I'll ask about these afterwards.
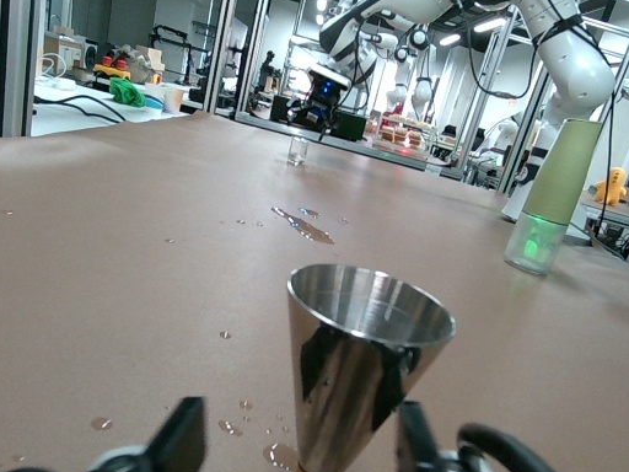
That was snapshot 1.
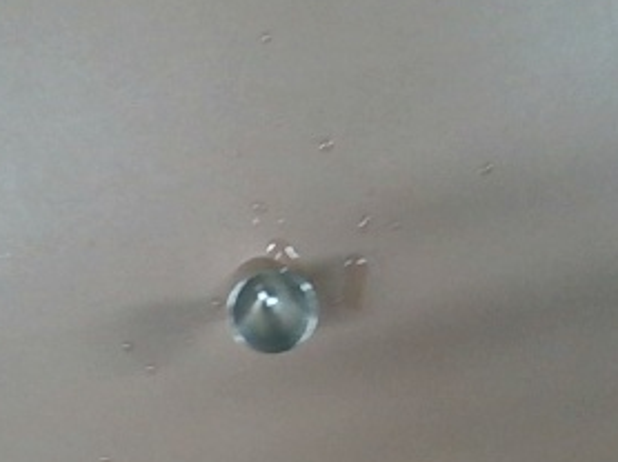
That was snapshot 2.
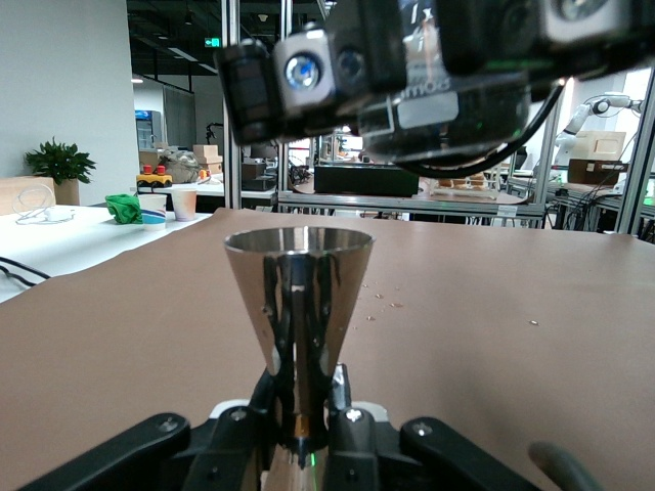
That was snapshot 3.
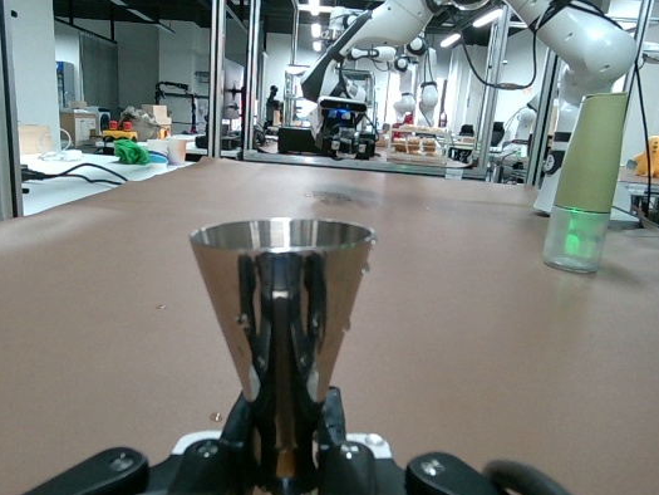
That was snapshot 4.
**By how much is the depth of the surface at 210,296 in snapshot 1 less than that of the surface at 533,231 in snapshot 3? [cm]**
73.8 cm

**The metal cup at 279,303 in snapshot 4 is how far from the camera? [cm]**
10.4 cm

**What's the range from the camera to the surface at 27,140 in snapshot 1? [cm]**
69.9 cm

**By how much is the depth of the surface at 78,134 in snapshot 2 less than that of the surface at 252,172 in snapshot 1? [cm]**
35.4 cm

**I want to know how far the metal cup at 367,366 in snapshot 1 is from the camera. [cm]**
13.2 cm

